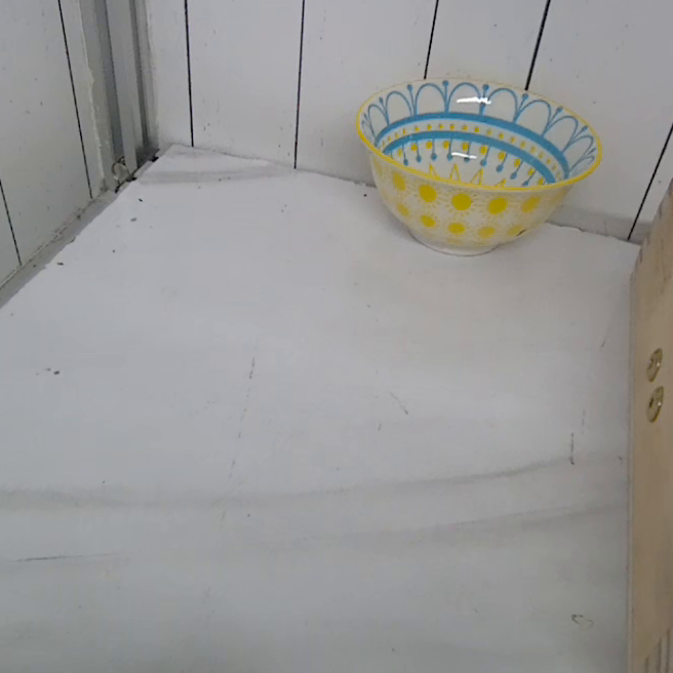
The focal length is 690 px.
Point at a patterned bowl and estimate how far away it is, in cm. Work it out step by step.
Pixel: (483, 153)
Edges: (379, 190), (582, 119)
Size in pixels = √((582 - 379)² + (190 - 119)²) = 215 px
Physical size ≈ 10.8 cm
Depth = focal length · physical size / size in pixels = 690 · 10.8 / 215 = 34.7 cm
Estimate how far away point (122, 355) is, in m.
0.303
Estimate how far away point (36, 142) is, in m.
0.424
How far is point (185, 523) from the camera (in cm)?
23.8
